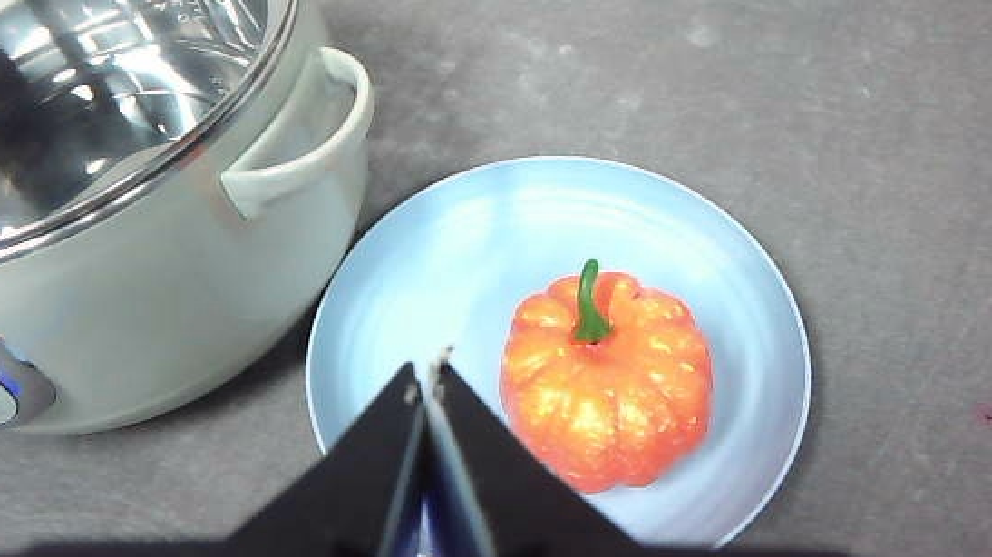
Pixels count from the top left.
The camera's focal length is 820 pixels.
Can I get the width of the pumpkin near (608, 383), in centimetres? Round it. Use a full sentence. Side to side, the width of the pumpkin near (608, 383) is about 7 cm.
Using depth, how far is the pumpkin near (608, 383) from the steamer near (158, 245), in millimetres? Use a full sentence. The direct distance between the pumpkin near (608, 383) and the steamer near (158, 245) works out to 162 mm.
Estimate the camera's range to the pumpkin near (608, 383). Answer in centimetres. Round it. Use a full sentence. From the viewpoint of this photo, the pumpkin near (608, 383) is 28 cm away.
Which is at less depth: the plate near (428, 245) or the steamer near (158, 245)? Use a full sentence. For the plate near (428, 245) versus the steamer near (158, 245), closer to the camera is the steamer.
